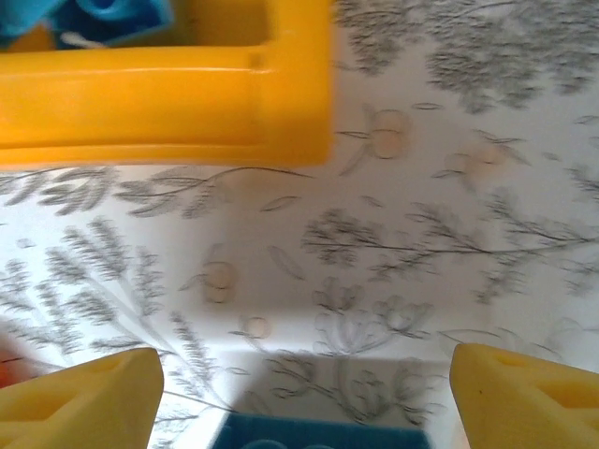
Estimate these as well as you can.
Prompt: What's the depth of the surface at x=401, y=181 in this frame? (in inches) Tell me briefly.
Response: About 4.3 in.

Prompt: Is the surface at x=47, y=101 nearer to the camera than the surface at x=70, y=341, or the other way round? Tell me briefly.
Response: The surface at x=47, y=101.

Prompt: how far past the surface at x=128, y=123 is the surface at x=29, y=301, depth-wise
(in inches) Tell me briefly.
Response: 1.8 in more distance.

